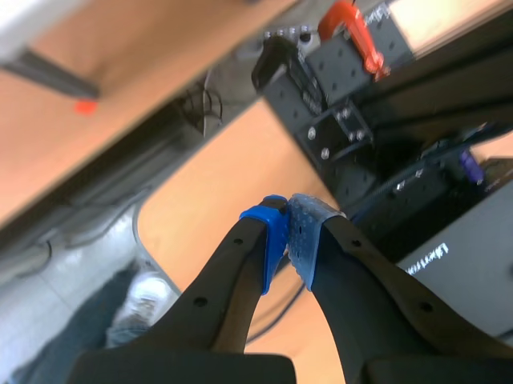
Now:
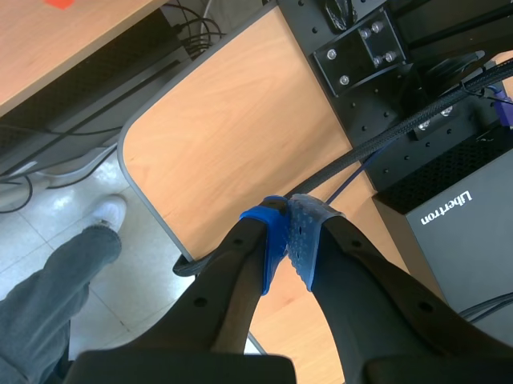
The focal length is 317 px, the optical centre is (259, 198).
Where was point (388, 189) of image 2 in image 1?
[376, 242]
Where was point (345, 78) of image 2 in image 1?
[326, 151]
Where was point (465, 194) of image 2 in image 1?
[442, 246]
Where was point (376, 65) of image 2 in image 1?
[351, 140]
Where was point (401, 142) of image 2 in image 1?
[383, 200]
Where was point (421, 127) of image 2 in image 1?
[398, 187]
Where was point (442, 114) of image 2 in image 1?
[415, 175]
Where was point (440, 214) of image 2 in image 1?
[421, 267]
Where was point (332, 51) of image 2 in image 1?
[311, 132]
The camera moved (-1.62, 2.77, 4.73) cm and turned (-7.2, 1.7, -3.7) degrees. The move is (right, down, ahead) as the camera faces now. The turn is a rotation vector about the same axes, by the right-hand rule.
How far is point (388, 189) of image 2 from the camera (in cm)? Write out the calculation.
In image 1: (376, 242)
Lens distortion: small
Without the rotation = (376, 242) rotated by (7.2, -1.7, 3.7) degrees = (362, 209)
Disparity in x = 362 - 388 = -26 px
Pixels from centre = 362 - 259 = 103 px
Depth = (focal length · move right - pixels from centre · move ahead) / disparity = (317 · (-1.62) - 103 · 4.73) / (-26) = (-513.54 - 487.19) / (-26) = -1000.73 / (-26) = 38.5 cm
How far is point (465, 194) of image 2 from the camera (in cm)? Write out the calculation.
In image 1: (442, 246)
Lens distortion: small
Without the rotation = (442, 246) rotated by (7.2, -1.7, 3.7) degrees = (425, 216)
Disparity in x = 425 - 465 = -40 px
Pixels from centre = 425 - 259 = 166 px
Depth = (focal length · move right - pixels from centre · move ahead) / disparity = (317 · (-1.62) - 166 · 4.73) / (-40) = (-513.54 - 785.18) / (-40) = -1298.72 / (-40) = 32.5 cm
